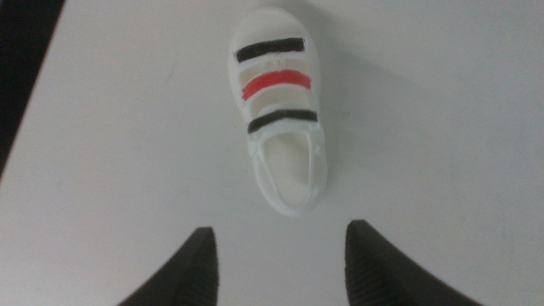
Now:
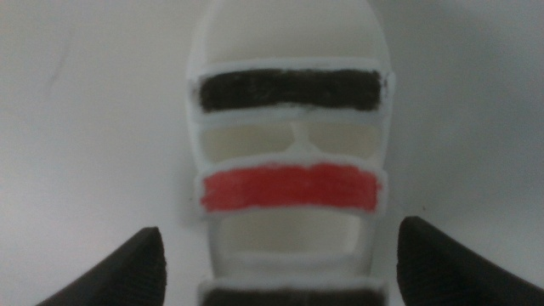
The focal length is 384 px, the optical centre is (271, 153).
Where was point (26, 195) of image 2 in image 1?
[149, 143]
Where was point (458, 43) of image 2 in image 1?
[339, 39]
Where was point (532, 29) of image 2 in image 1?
[371, 27]
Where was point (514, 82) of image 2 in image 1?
[370, 52]
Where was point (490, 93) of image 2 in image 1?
[360, 59]
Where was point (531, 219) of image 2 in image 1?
[403, 119]
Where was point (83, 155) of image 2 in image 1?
[175, 118]
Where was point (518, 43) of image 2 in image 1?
[367, 34]
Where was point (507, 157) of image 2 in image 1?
[378, 88]
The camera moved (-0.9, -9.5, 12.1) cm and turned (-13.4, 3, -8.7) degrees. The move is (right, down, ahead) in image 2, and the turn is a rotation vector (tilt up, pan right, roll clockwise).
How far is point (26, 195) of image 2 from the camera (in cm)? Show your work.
Match in image 1: (149, 143)
Lens distortion: small
Corrected for the turn = (149, 143) rotated by (13.4, -3, 8.7) degrees = (131, 29)
Disparity in y = 29 - 195 = -166 px
Pixels from centre = 29 - 153 = -124 px
Depth = (focal length * move down - pixels from centre * move ahead) / disparity = (384 * (-9.5) - (-124) * 12.1) / (-166) = (-3648 - (-1500.4)) / (-166) = -2147.6 / (-166) = 12.9 cm
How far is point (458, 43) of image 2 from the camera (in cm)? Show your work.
Match in image 1: (339, 39)
Lens distortion: small
Corrected for the turn = (339, 39) rotated by (13.4, -3, 8.7) degrees = (349, -54)
Disparity in x = 349 - 458 = -109 px
Pixels from centre = 349 - 271 = 78 px
Depth = (focal length * move right - pixels from centre * move ahead) / disparity = (384 * (-0.9) - 78 * 12.1) / (-109) = (-345.6 - 943.8) / (-109) = -1289.4 / (-109) = 11.8 cm
